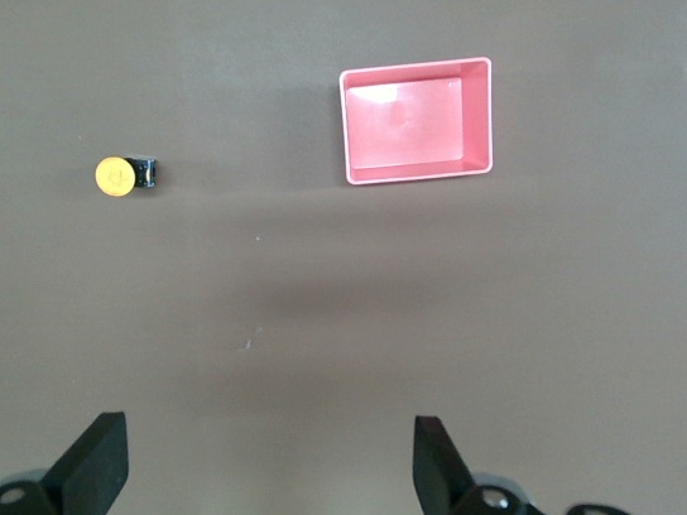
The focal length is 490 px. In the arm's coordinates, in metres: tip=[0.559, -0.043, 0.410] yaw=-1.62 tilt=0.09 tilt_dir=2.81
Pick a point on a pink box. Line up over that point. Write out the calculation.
Pink box: at (418, 119)
Spot straight below the gripper: (303, 229)
Offset right in the picture ≈ 0.127 m
Offset up in the picture ≈ 0.122 m
Picture right, in the arm's axes = (cos(yaw), sin(yaw)) = (cos(-1.62), sin(-1.62)) = (-0.049, -0.999)
Picture up, in the arm's axes = (-sin(yaw), cos(yaw)) = (0.999, -0.049)
Move = offset right × picture right + offset up × picture up = 0.127 × (-0.049, -0.999) + 0.122 × (0.999, -0.049) = (0.116, -0.133) m
New position = tip + move = (0.559, -0.043) + (0.116, -0.133) = (0.675, -0.176) m
Distance to move = √(0.116² + (-0.133)²) = 0.176 m
Lined up to begin with (within 0.02 m)? 0.176 ≥ 0.02, so no
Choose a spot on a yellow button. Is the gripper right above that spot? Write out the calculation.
Yellow button: at (115, 176)
Spot straight below the gripper: (303, 229)
Offset right in the picture ≈ -0.183 m
Offset up in the picture ≈ 0.068 m
Picture right, in the arm's axes = (cos(yaw), sin(yaw)) = (cos(-1.62), sin(-1.62)) = (-0.049, -0.999)
Picture up, in the arm's axes = (-sin(yaw), cos(yaw)) = (0.999, -0.049)
Move = offset right × picture right + offset up × picture up = -0.183 × (-0.049, -0.999) + 0.068 × (0.999, -0.049) = (0.077, 0.179) m
New position = tip + move = (0.559, -0.043) + (0.077, 0.179) = (0.636, 0.136) m
Distance to move = √(0.077² + 0.179²) = 0.195 m
Lined up (within 0.02 m)? 0.195 ≥ 0.02, so no
